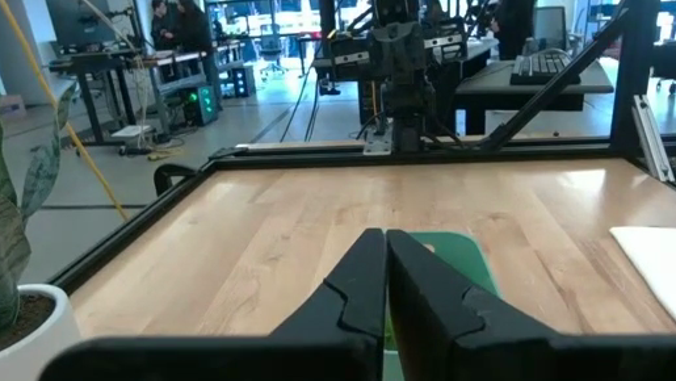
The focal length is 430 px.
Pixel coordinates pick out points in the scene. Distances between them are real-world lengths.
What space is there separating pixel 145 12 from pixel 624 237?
5.377 meters

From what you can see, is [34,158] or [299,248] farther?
[299,248]

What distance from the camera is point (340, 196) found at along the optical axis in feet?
2.128

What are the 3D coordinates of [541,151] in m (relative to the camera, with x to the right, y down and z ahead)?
(0.357, -0.068, 0.732)

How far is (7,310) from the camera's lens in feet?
0.941

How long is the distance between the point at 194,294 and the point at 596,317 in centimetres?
37.2

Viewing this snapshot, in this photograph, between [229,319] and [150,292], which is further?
[150,292]

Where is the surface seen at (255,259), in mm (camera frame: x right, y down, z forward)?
(-95, 79, 494)

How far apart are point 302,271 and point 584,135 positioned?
0.621 m

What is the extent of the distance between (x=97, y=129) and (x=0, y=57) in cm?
160.2

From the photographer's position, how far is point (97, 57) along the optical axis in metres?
3.986

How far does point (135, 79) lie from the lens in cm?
427.2

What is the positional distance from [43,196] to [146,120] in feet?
16.284

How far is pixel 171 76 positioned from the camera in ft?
15.698

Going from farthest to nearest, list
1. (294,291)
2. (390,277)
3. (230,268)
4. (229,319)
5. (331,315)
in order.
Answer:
(230,268)
(294,291)
(229,319)
(390,277)
(331,315)

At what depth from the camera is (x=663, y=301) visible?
355 millimetres

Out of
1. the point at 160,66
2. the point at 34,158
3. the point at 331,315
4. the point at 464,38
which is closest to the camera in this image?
the point at 331,315

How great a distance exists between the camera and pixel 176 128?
501.5cm

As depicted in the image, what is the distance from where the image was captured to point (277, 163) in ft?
2.637

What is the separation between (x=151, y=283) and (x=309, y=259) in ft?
0.558

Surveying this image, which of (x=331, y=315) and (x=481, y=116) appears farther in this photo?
(x=481, y=116)

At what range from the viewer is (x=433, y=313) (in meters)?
0.067

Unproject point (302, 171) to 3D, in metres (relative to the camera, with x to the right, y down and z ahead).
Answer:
(-0.064, -0.035, 0.776)
